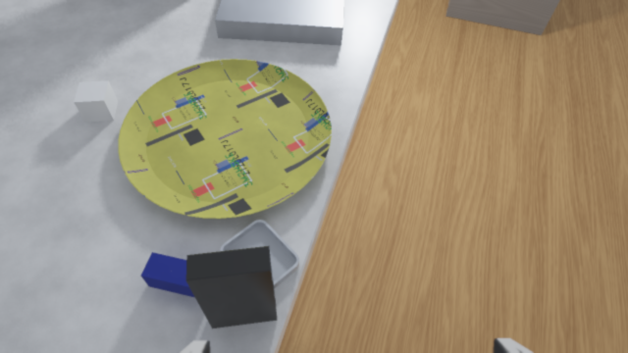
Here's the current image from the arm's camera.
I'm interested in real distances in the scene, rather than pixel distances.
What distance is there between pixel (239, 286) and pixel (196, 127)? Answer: 277 mm
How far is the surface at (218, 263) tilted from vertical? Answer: 90°
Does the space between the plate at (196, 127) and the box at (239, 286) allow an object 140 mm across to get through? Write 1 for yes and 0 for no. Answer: 0
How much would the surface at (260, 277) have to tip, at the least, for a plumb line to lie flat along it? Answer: 1°
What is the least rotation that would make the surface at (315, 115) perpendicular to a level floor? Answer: 66°
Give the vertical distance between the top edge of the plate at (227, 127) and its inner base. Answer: 14 mm
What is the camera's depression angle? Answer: 54°
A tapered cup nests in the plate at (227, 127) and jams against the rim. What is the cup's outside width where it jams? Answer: 258 mm
